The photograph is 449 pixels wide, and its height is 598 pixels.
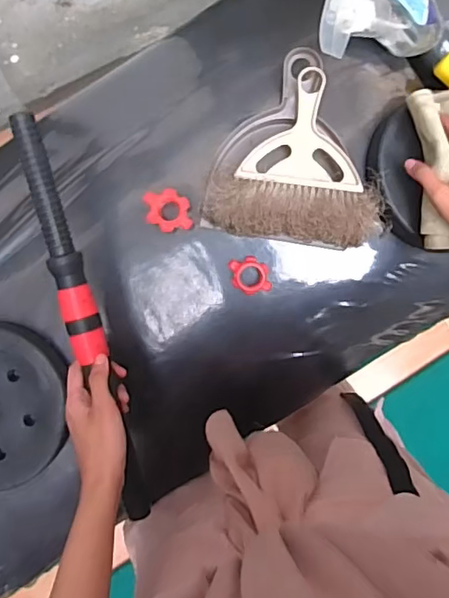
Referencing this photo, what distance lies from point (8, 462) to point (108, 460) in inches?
6.64

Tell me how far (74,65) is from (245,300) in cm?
82.5

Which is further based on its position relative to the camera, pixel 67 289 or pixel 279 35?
pixel 279 35

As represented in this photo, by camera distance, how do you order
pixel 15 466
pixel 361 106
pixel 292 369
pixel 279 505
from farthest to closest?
pixel 361 106, pixel 292 369, pixel 15 466, pixel 279 505

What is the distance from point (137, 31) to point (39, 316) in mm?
802

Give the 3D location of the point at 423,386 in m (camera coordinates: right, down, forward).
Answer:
(0.484, 0.211, 1.295)

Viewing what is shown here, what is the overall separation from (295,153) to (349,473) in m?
0.318

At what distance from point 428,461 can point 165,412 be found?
2.902 ft

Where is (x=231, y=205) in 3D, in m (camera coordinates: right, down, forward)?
(0.008, -0.096, 0.544)

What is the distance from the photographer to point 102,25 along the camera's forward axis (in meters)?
1.142

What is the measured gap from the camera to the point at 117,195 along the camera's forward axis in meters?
0.661

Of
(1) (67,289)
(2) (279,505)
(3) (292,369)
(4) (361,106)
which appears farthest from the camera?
(4) (361,106)

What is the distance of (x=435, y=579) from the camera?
0.753ft

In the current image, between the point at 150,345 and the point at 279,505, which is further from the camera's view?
the point at 150,345

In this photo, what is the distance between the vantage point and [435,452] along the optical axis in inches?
49.95

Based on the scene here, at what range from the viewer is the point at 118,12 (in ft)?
3.755

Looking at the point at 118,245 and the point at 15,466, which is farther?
the point at 118,245

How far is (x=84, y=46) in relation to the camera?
3.752 ft

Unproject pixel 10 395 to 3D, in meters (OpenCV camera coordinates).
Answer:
(-0.223, 0.100, 0.581)

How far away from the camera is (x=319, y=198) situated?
0.541 meters

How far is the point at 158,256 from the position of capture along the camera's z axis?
699mm

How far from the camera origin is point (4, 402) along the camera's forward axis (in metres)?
0.581

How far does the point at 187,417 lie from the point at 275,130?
342mm
